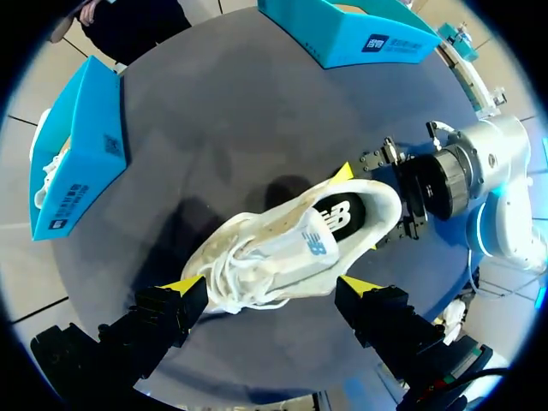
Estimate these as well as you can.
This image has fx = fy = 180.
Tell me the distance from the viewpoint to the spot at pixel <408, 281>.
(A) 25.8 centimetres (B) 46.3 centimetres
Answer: (A) 25.8 centimetres
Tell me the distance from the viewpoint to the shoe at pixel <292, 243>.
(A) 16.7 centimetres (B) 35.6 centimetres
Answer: (A) 16.7 centimetres
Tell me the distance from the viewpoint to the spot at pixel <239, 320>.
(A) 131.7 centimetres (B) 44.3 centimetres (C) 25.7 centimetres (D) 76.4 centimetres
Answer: (C) 25.7 centimetres
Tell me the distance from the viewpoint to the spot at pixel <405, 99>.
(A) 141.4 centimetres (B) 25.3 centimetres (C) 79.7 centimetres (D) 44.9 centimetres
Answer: (B) 25.3 centimetres
